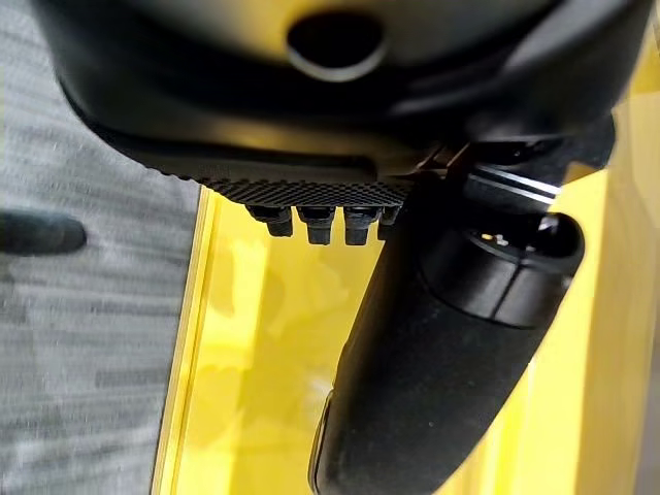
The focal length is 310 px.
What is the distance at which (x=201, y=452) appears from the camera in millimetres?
462

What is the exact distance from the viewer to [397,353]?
81 millimetres

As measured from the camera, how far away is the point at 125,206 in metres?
0.55

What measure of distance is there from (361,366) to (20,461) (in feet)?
2.31

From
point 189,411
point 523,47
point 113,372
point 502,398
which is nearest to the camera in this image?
point 523,47

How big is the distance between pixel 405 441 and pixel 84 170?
646 millimetres

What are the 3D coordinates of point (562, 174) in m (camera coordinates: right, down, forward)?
(0.044, -0.018, 0.063)

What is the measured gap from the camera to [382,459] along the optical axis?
9.5 cm

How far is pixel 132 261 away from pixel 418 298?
2.056ft

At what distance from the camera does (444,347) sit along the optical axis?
2.98 inches

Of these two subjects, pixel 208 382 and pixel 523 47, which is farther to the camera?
pixel 208 382

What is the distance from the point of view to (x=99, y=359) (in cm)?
53.4

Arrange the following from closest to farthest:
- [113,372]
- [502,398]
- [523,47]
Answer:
[523,47]
[502,398]
[113,372]

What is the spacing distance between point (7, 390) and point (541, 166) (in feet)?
2.35

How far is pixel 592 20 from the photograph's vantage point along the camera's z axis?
39mm

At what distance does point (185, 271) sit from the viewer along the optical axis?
615 mm

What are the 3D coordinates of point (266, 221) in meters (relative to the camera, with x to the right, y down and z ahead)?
(-0.041, -0.021, 0.161)

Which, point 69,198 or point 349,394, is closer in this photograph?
point 349,394

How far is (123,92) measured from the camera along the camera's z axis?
0.05 m

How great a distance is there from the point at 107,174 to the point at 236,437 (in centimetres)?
48.7

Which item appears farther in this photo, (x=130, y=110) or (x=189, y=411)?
(x=189, y=411)

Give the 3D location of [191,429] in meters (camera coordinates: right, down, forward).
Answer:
(-0.224, 0.244, 0.452)

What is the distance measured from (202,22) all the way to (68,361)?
669mm
